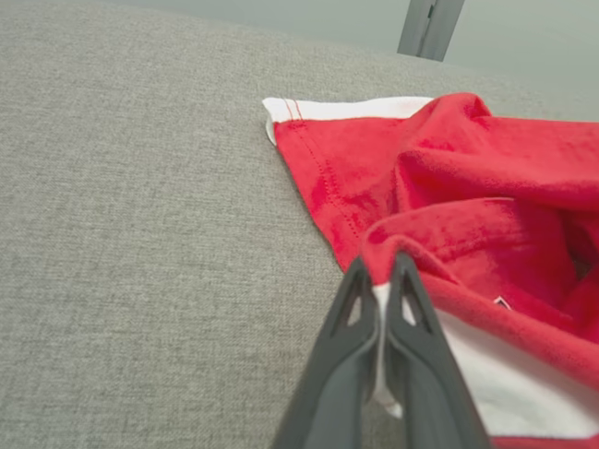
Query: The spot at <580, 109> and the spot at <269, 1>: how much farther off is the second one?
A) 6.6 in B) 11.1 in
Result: B
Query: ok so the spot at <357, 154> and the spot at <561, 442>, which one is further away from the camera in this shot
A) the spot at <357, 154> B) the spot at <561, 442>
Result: A
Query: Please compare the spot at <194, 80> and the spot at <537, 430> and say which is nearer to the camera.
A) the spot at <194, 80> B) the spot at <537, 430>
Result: B
